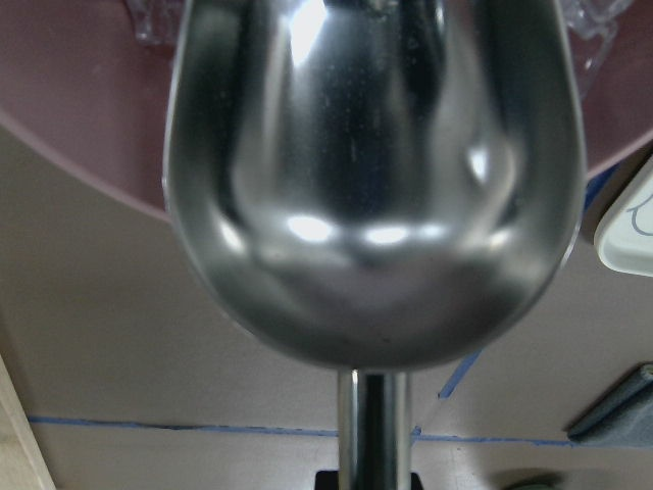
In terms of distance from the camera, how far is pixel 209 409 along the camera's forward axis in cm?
39.2

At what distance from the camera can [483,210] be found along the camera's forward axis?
3.70 inches

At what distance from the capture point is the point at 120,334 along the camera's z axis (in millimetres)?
318

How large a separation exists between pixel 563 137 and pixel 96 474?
0.520 metres

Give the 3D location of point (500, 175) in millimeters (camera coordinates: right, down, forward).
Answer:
(34, -14, 94)

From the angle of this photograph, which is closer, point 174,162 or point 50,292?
point 174,162

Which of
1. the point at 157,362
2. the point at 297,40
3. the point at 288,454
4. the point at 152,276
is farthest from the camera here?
the point at 288,454

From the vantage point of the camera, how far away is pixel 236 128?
9.0 cm

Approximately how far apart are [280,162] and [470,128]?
0.037 m

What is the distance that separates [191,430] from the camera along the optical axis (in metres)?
0.413

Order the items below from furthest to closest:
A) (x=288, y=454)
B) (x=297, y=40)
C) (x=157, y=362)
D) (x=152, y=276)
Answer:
1. (x=288, y=454)
2. (x=157, y=362)
3. (x=152, y=276)
4. (x=297, y=40)

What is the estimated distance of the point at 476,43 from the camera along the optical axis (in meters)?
0.090

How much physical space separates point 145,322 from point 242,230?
24.9 cm

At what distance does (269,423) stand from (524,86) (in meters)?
0.384

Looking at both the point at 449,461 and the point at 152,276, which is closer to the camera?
the point at 152,276

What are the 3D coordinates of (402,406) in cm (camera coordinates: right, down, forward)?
(1.7, 3.6, 10.4)

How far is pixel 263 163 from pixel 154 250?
0.658ft

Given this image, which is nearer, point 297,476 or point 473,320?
point 473,320

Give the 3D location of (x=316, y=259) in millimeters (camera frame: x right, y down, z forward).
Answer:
(-2, 3, 92)

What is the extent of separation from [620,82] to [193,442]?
0.426 meters

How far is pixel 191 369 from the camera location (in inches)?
13.83

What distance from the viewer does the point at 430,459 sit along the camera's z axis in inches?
19.29

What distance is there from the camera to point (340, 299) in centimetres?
9.4
